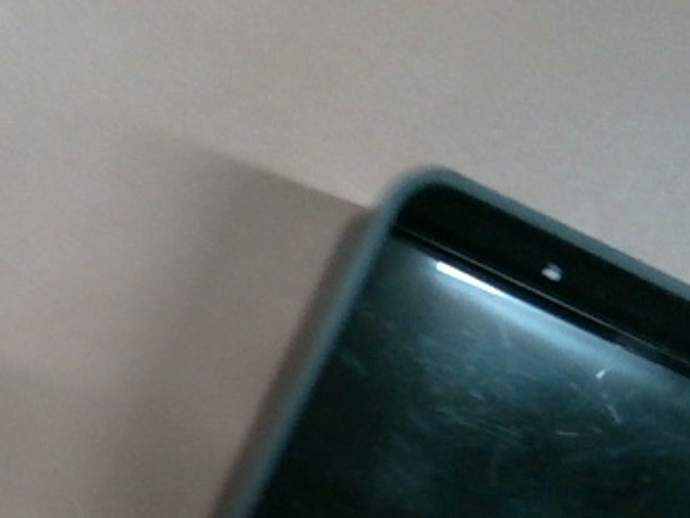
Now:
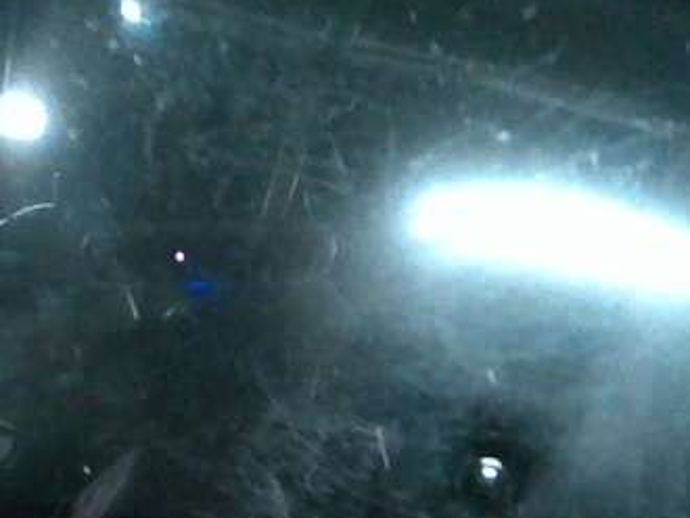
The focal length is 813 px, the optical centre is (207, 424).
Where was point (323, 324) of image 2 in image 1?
[487, 505]
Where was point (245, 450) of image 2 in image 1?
out of view
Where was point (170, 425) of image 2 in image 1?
out of view
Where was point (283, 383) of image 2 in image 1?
out of view
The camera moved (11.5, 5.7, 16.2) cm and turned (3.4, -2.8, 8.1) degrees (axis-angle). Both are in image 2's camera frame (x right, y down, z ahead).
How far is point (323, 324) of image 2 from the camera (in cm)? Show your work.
In image 1: (487, 505)
Lens distortion: small
With the camera's turn undone = (487, 505) rotated by (-3.4, 2.8, -8.1) degrees = (546, 512)
Parallax in x = 546 − 323 = 223 px
Pixels from centre = 546 − 207 = 339 px
Depth = (focal length × move right − pixels from centre × move ahead) / parallax = (813 × 11.5 − 339 × 16.2) / 223 = (9349.5 − 5491.8) / 223 = 3857.7 / 223 = 17.3 cm
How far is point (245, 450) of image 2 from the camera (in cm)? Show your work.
In image 1: out of view, so can't triangulate
Estimated depth ≈ 17.8 cm
